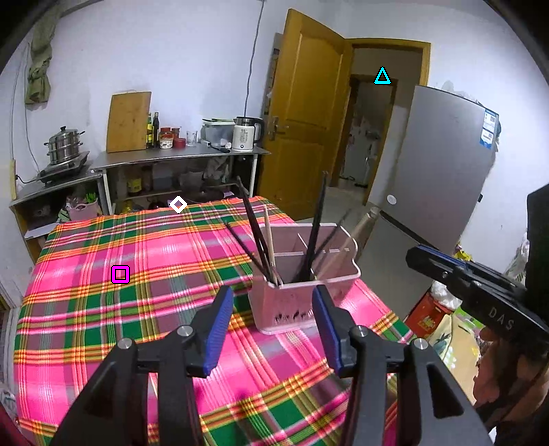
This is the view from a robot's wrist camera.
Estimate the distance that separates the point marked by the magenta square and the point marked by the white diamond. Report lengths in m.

Around 1.164 metres

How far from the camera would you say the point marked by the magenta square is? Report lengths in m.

Around 0.333 metres

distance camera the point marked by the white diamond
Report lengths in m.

Around 1.397 metres

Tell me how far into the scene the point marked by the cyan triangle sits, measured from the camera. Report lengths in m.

Around 2.006 metres

